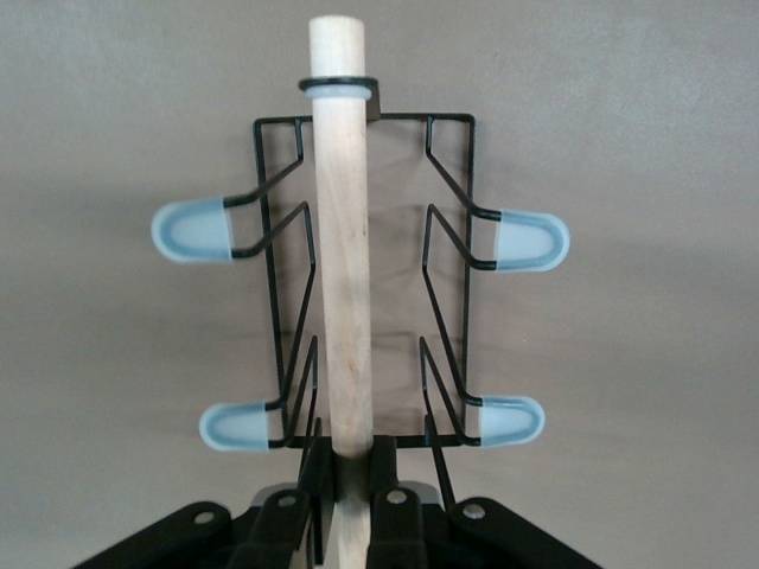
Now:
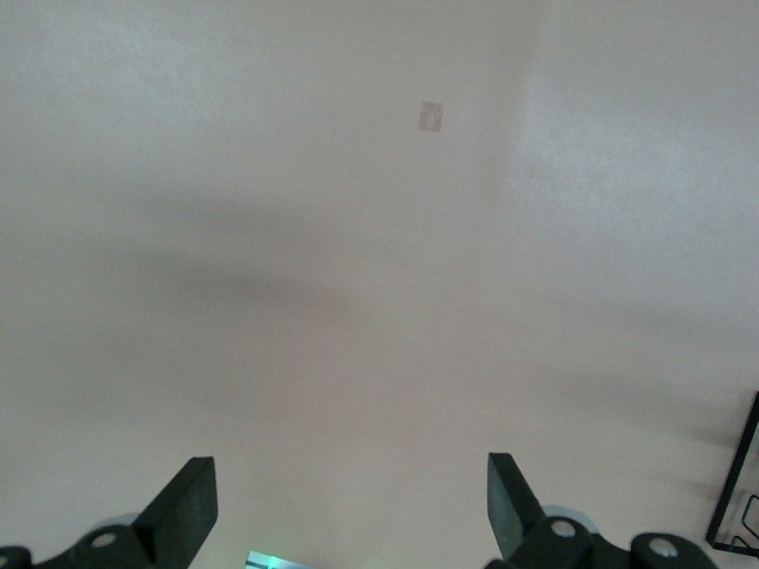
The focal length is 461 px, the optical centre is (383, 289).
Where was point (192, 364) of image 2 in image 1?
[87, 357]
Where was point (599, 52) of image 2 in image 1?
out of view
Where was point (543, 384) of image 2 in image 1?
[735, 309]
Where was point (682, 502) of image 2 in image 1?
out of view
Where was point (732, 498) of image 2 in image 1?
out of view
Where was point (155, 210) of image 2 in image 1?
out of view
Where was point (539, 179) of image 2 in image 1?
out of view
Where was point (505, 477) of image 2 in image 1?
on the gripper
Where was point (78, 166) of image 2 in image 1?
out of view
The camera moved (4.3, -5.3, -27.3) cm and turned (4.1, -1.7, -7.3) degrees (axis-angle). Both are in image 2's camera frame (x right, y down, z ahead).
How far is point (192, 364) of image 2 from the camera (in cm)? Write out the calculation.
In image 1: (87, 357)
Lens distortion: small
With the camera's turn undone = (87, 357) rotated by (-4.1, 1.7, 7.3) degrees = (95, 352)
Disparity in x = 95 − 192 = -97 px
Pixels from centre = 95 − 383 = -288 px
Depth = (focal length × move right − pixels from centre × move ahead) ÷ disparity = (461 × 4.3 − (-288) × (-27.3)) ÷ (-97) = (1982.3 − 7862.4) ÷ (-97) = -5880.1 ÷ (-97) = 60.6 cm
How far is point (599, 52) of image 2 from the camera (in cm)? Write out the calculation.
In image 1: out of view, so can't triangulate
Depth ≈ 47.8 cm
